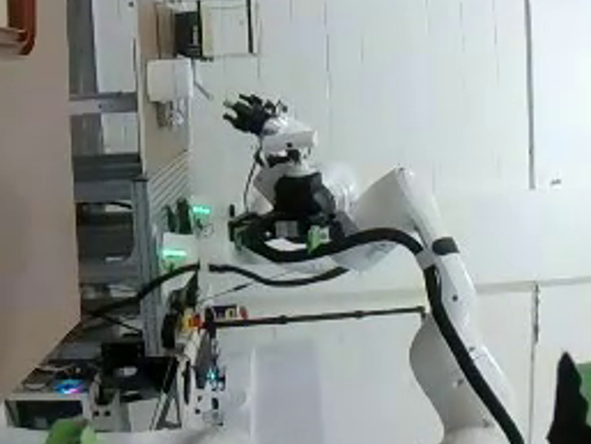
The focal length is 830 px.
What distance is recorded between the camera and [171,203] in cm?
296.6

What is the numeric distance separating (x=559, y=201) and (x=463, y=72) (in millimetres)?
832

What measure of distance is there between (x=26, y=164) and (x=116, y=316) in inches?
74.81

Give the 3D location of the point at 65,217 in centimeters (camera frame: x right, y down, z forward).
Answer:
(-31.9, -0.5, 112.8)

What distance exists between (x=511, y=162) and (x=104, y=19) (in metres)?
2.226

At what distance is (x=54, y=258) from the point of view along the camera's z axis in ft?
3.544

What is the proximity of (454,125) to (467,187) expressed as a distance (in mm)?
328

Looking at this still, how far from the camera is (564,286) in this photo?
13.919 ft

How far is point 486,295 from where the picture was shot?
430.3 cm

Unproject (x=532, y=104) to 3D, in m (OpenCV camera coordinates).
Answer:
(1.188, -0.579, 4.035)

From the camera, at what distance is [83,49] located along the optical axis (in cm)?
419.8

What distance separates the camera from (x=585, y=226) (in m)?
4.153

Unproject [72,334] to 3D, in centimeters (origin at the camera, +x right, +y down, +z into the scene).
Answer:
(-78.6, 40.3, 286.2)

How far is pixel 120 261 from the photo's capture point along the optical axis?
2704 mm

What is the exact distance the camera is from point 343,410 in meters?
3.993

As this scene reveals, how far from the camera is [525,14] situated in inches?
154.70

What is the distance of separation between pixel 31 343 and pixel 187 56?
2.037 metres
